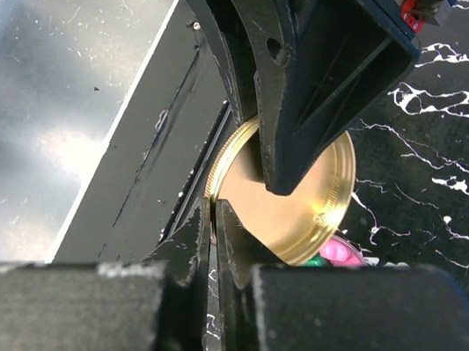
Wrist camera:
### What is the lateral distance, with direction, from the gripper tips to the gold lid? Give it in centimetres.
4.5 to the right

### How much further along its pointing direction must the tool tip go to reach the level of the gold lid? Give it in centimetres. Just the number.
1.5

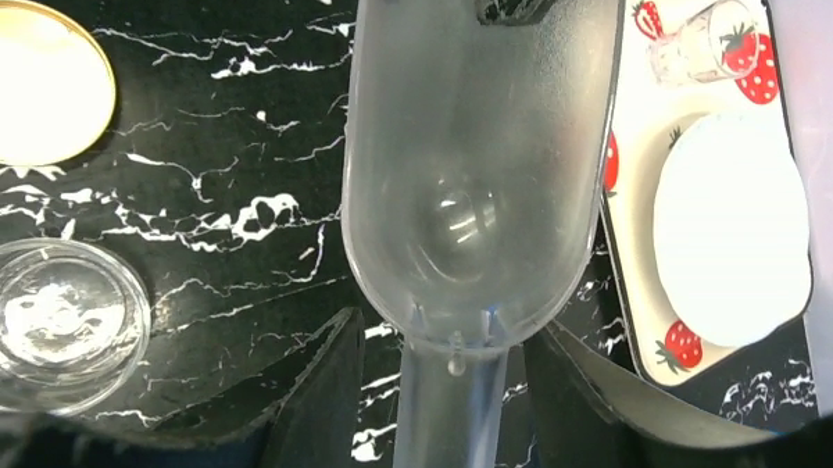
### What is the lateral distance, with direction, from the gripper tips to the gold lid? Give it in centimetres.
21.0 to the left

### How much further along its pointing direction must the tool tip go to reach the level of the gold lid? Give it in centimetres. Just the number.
17.8

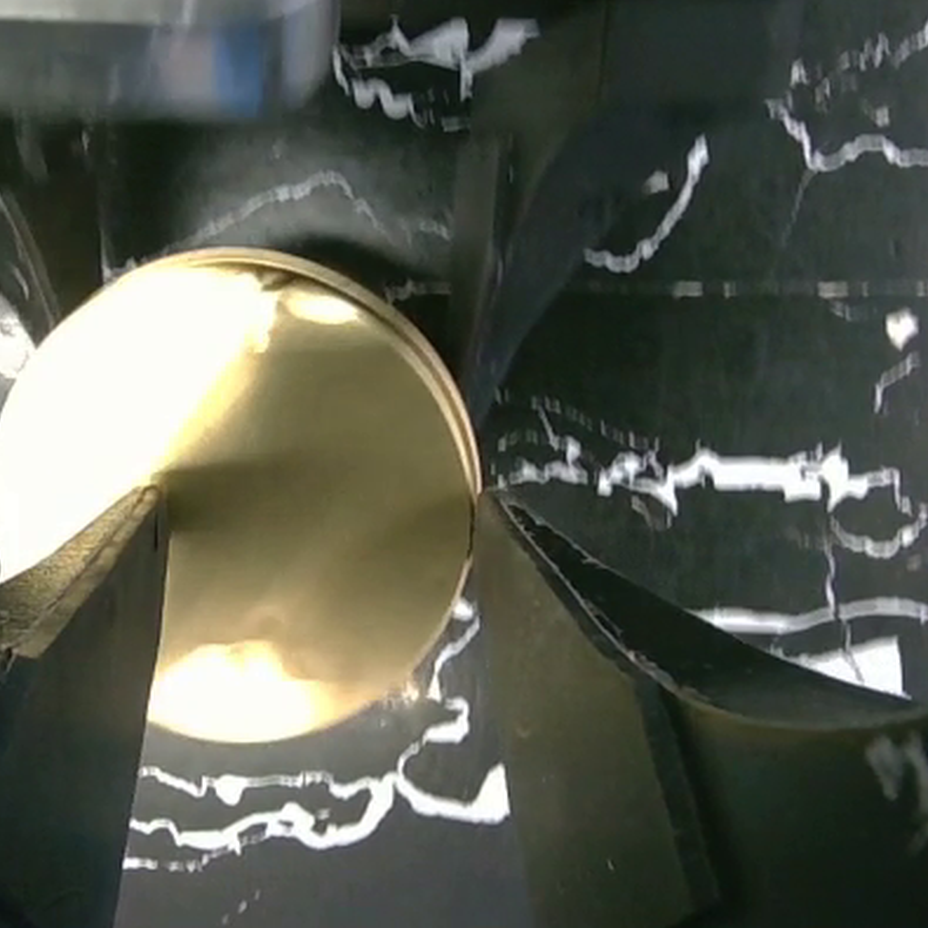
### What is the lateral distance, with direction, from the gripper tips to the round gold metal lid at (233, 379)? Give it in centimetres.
1.4 to the left

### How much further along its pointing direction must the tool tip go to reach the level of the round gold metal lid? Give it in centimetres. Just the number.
1.7

